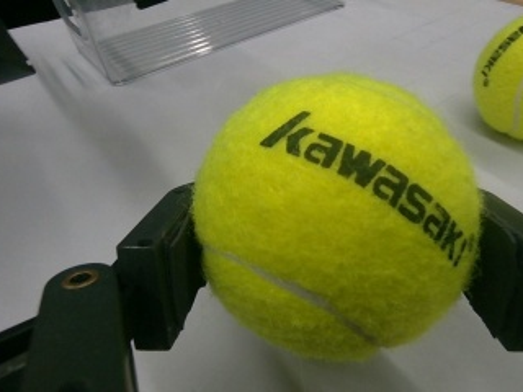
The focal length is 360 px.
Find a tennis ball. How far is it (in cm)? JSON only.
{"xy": [337, 201], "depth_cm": 4.9}
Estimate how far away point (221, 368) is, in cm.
12.1
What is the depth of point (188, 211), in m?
0.079
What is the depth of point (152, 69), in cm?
27.8
